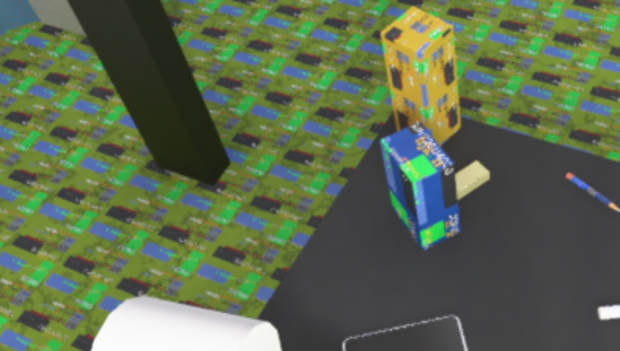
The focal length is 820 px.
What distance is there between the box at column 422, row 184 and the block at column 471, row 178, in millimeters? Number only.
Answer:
170
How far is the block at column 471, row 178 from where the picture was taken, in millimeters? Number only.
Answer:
1173
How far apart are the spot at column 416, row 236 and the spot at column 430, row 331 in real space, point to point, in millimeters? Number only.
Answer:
149
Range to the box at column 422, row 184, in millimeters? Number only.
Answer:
1030
